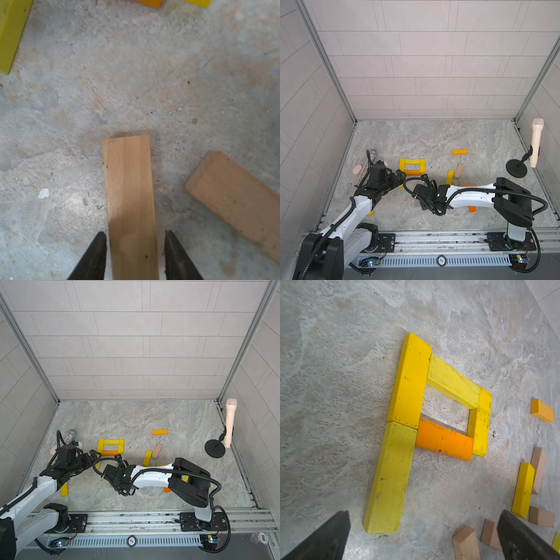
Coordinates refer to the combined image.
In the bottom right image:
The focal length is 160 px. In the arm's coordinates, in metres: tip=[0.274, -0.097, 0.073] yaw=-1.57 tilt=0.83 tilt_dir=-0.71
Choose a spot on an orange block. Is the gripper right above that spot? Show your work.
Orange block: at (444, 442)
Where the gripper would land: (390, 496)
Error right in the image ~ 0.061 m
Error up in the image ~ 0.043 m
Image right, in the arm's axes = (cos(yaw), sin(yaw)) = (cos(-1.57), sin(-1.57)) = (0.001, -1.000)
Image up, in the arm's axes = (-sin(yaw), cos(yaw)) = (1.000, 0.001)
Move = error right * image right + error up * image up = 0.061 * (0.001, -1.000) + 0.043 * (1.000, 0.001) = (0.043, -0.061) m
Goal = tip + move = (0.274, -0.097) + (0.043, -0.061) = (0.317, -0.158) m
Distance to move = sqrt(0.043**2 + (-0.061)**2) = 0.075 m
Lined up (within 0.02 m)? 0.075 >= 0.02, so no
